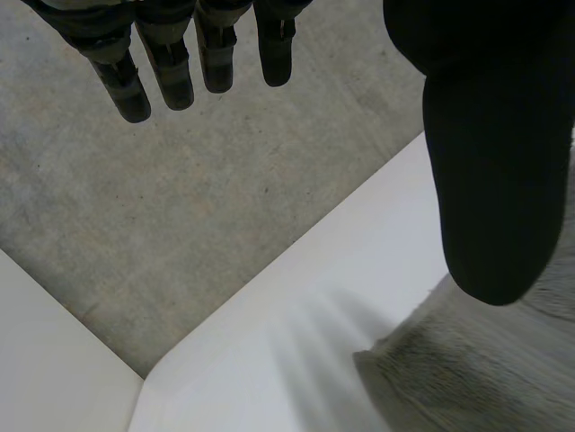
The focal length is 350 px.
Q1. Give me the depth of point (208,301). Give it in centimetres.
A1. 59.4 centimetres

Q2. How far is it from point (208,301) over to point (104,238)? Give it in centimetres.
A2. 19.2 centimetres

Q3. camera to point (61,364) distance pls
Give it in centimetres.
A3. 44.3 centimetres

